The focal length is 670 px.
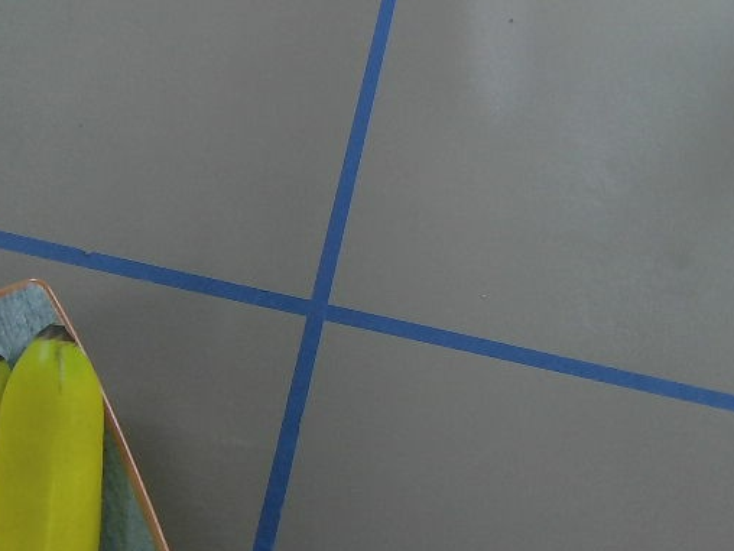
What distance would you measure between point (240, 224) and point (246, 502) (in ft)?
0.522

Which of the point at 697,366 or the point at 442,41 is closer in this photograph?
the point at 697,366

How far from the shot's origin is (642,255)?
1.428ft

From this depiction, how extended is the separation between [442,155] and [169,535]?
27.8 cm

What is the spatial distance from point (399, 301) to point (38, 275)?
0.674ft

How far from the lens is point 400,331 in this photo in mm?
394

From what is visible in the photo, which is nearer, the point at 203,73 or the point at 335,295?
the point at 335,295

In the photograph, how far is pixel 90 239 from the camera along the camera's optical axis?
15.30 inches

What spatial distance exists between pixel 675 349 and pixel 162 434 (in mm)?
308

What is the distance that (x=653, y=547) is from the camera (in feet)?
1.210

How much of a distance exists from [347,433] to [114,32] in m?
0.299

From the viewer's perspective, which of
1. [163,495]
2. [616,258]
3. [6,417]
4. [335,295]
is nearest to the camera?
[6,417]

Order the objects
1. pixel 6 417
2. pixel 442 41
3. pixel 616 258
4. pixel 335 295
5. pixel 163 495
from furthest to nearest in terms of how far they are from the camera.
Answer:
pixel 442 41 → pixel 616 258 → pixel 335 295 → pixel 163 495 → pixel 6 417

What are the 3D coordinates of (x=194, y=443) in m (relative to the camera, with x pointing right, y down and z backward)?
(-0.091, 0.089, -0.356)

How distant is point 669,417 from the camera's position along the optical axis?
39.8cm

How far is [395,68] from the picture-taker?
46.1cm

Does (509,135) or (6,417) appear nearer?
(6,417)

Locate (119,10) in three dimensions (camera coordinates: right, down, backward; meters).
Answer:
(-0.164, -0.175, -0.447)

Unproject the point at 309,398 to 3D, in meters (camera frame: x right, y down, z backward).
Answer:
(-0.032, 0.068, -0.373)

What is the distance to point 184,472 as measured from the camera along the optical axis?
1.149ft

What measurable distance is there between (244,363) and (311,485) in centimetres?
7.6

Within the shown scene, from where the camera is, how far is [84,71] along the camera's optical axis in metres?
0.427

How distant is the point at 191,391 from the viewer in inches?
14.40
